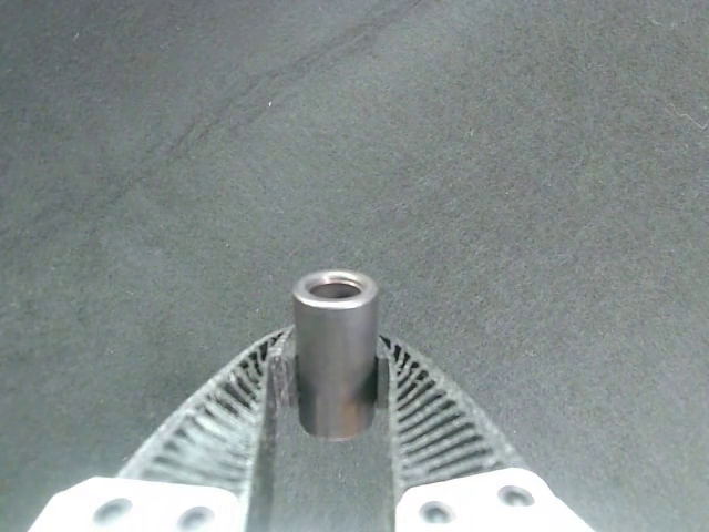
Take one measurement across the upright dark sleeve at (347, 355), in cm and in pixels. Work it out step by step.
Real size ≈ 1.9 cm
Endpoints: (296, 355), (376, 355)
Apparent size = 376 - 296 = 80 px
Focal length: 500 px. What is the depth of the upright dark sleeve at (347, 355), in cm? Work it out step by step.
Depth = focal length · real size / apparent size = 500 · 1.9 / 80 = 11.9 cm
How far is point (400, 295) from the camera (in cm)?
21.7
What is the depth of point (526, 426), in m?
0.202
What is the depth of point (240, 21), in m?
0.262
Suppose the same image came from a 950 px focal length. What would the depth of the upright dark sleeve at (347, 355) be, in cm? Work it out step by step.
Depth = focal length · real size / apparent size = 950 · 1.9 / 80 = 22.6 cm
